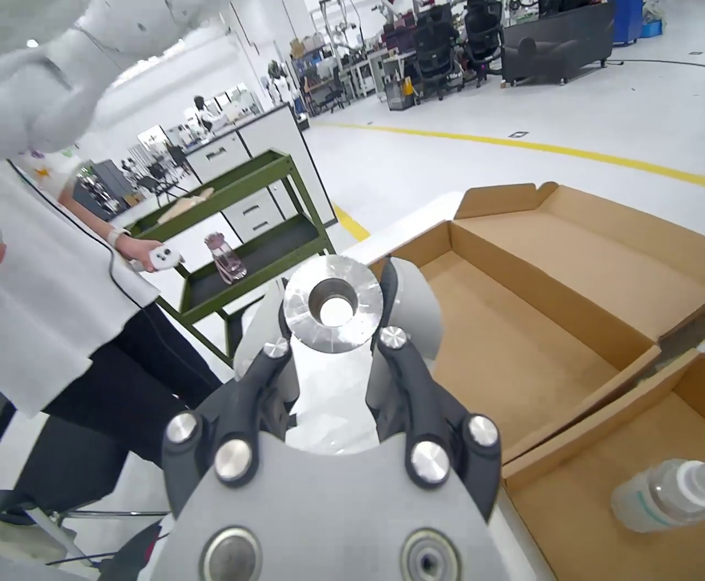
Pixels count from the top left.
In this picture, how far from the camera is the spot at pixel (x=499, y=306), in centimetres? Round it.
about 37 cm

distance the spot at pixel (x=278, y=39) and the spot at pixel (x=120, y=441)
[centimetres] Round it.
about 682 cm

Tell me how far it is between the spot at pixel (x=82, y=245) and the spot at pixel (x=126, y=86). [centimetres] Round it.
about 633 cm

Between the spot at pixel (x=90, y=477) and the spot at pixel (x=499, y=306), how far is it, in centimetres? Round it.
about 102 cm

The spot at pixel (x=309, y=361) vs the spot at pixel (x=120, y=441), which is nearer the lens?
the spot at pixel (x=309, y=361)

